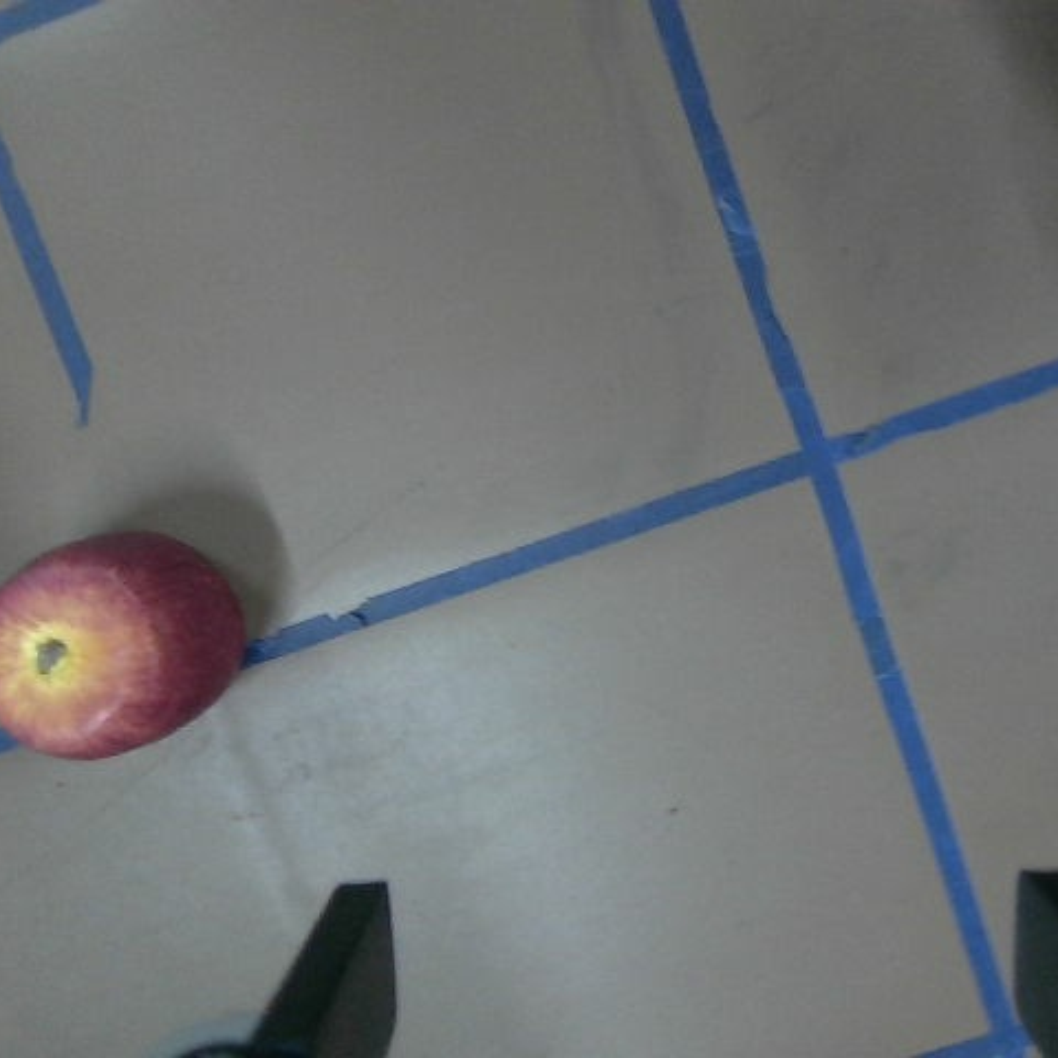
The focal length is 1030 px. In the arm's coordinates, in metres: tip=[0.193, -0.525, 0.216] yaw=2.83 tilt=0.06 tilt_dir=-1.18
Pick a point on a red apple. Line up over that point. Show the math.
Red apple: pixel (111, 640)
Where the gripper would land: (678, 645)
Error right in the image ≈ -0.178 m
Error up in the image ≈ 0.015 m
Image right, in the arm's axes = (cos(yaw), sin(yaw)) = (cos(2.83), sin(2.83)) = (-0.952, 0.307)
Image up, in the arm's axes = (-sin(yaw), cos(yaw)) = (-0.307, -0.952)
Move = error right × image right + error up × image up = -0.178 × (-0.952, 0.307) + 0.015 × (-0.307, -0.952) = (0.165, -0.069) m
Goal = tip + move = (0.193, -0.525) + (0.165, -0.069) = (0.358, -0.594) m
Distance to move = √(0.165² + (-0.069)²) = 0.179 m
Lined up before moving (within 0.02 m)? 0.179 ≥ 0.02, so no
